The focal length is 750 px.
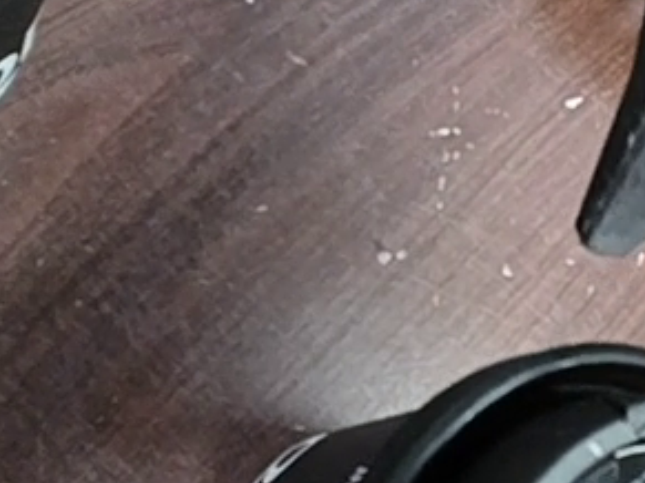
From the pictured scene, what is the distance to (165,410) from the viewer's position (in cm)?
18.7

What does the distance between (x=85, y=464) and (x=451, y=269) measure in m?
0.122

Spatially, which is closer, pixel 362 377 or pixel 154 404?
pixel 154 404

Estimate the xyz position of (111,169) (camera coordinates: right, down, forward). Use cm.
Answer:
(-5.7, -2.0, 19.7)

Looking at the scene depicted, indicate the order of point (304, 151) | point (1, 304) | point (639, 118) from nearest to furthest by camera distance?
point (639, 118)
point (1, 304)
point (304, 151)

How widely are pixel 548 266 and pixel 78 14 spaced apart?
16.9 cm

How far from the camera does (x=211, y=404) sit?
0.629 ft

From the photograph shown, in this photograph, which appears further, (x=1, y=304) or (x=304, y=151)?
(x=304, y=151)

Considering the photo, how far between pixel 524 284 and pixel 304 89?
0.310 ft

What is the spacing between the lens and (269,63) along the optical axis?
0.222m

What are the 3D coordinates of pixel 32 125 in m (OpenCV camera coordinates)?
(-0.078, -0.033, 0.191)

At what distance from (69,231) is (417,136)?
0.361ft

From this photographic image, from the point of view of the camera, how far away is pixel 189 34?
0.214 m

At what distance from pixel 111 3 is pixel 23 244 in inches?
2.90

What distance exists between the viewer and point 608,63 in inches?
11.01

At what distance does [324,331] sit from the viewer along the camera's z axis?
20.8 cm

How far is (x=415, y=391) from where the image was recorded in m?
0.214

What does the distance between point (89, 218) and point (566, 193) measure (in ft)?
0.525

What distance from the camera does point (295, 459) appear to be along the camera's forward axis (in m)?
0.166

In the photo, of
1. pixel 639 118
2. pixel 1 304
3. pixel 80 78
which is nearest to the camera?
pixel 639 118

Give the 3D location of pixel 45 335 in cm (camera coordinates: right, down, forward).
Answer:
(-7.1, 2.1, 18.0)

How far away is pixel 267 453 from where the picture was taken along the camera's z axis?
194 mm

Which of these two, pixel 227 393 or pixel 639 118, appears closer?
pixel 639 118
